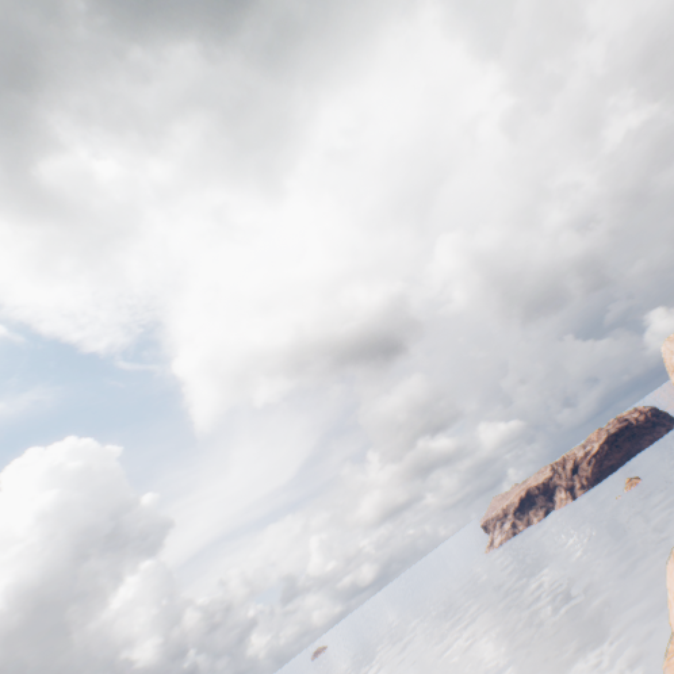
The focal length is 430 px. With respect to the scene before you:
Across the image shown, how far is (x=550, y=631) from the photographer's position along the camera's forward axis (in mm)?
81472

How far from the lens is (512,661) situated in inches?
3215

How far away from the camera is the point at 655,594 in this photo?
66588mm

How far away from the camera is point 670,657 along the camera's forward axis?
15609 mm

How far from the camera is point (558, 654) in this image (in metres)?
71.6

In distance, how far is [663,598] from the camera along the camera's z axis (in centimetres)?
6399

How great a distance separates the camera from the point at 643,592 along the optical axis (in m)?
70.0

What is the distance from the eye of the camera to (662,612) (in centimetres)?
6111

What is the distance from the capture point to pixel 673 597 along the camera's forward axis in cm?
2249
